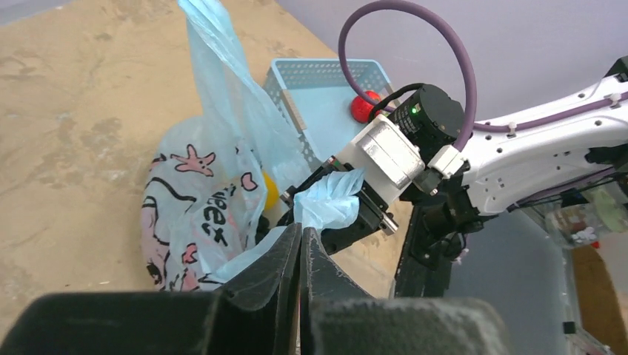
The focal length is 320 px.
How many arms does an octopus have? Eight arms
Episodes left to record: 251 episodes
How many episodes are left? There are 251 episodes left to record.
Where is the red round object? The red round object is in the light blue basket.
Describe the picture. Seen from a wrist or gripper camera, a robot arm's gripper holds part of a printed plastic bag on a tan surface, with a light blue basket behind it.
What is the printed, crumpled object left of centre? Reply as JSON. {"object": "plastic bag"}
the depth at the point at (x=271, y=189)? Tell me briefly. Around 0.336 metres.
